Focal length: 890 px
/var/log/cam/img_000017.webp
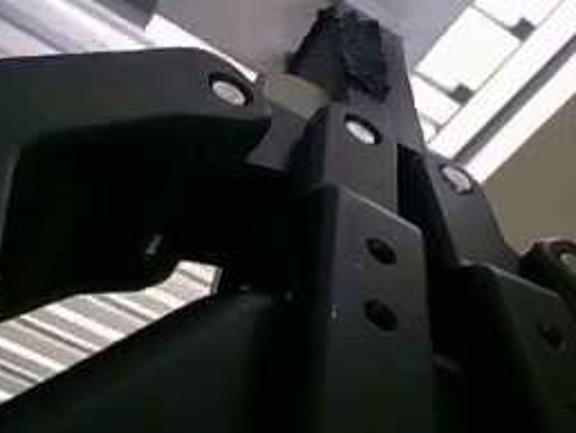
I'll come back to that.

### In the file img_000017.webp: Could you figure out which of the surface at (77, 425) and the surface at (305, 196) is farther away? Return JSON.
{"estimate": "surface at (305, 196)"}

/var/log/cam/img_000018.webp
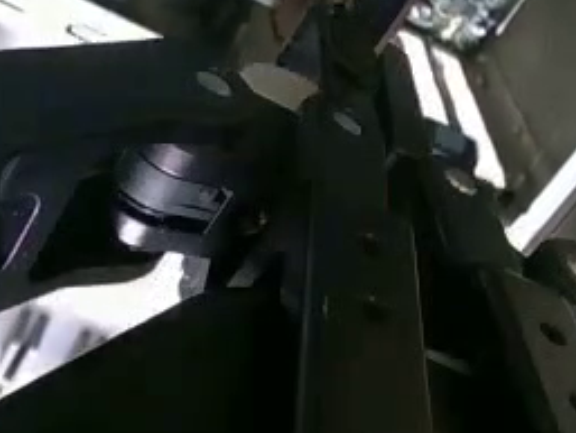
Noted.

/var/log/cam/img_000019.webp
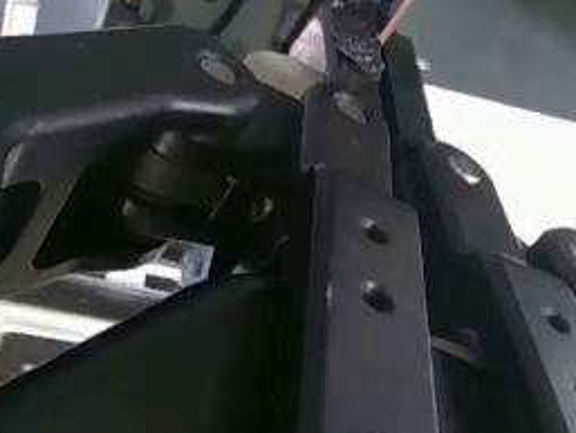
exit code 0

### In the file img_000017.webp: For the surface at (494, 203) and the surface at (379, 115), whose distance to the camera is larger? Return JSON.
{"estimate": "surface at (494, 203)"}

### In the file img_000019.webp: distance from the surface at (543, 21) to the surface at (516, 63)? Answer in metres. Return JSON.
{"estimate_m": 0.053}

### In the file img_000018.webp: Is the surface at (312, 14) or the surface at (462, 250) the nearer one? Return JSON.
{"estimate": "surface at (462, 250)"}

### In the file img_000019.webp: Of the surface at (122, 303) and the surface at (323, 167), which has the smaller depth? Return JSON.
{"estimate": "surface at (323, 167)"}

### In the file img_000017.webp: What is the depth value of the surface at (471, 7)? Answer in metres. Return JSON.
{"estimate_m": 0.357}

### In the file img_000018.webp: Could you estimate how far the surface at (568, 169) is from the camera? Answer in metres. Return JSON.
{"estimate_m": 0.272}

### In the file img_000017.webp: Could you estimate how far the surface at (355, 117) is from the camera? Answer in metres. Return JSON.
{"estimate_m": 0.123}

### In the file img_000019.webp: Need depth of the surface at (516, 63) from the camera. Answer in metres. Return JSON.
{"estimate_m": 0.286}

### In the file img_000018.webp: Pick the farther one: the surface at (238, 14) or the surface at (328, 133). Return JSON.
{"estimate": "surface at (238, 14)"}

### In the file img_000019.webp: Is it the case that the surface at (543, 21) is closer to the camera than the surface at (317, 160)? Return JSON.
{"estimate": false}

